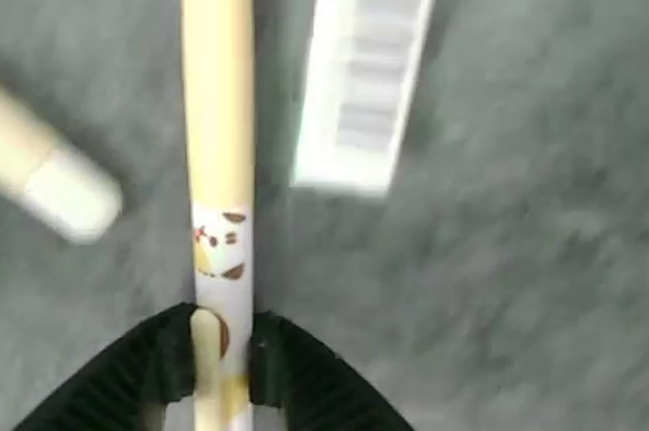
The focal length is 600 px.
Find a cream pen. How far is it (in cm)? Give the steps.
Position in the image: (220, 97)
Edge pixels: (192, 219), (253, 217)
Apparent span = sqrt((253 - 192)^2 + (219 - 217)^2) = 61 px
Actual span ≈ 1.0 cm
Depth = focal length * actual span / apparent span = 600 * 1.0 / 61 = 9.8 cm
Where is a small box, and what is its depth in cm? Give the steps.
Position in the image: (377, 44)
Edge pixels: (309, 39), (420, 54)
Apparent span = sqrt((420 - 309)^2 + (54 - 39)^2) = 112 px
Actual span ≈ 1.6 cm
Depth = focal length * actual span / apparent span = 600 * 1.6 / 112 = 8.6 cm
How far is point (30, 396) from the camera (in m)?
0.13
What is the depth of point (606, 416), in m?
0.14
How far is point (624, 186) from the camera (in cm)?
11.2
